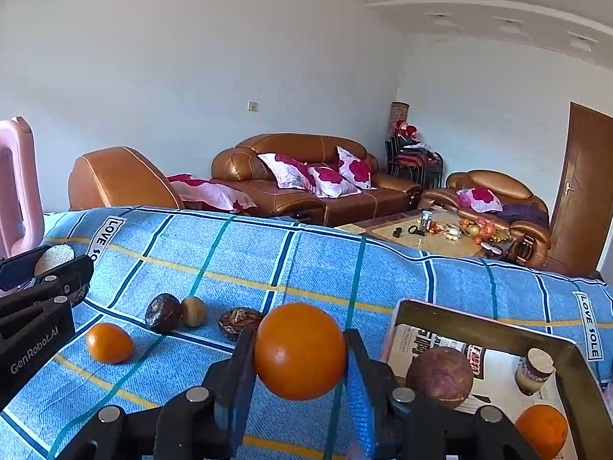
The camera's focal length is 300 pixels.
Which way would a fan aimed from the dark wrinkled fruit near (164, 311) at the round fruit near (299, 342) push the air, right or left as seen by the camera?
Right.
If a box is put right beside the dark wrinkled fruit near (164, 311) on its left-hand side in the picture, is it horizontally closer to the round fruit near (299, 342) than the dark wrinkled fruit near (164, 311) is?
No.
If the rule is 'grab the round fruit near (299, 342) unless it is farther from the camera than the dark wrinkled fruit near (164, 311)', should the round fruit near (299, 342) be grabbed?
Yes.
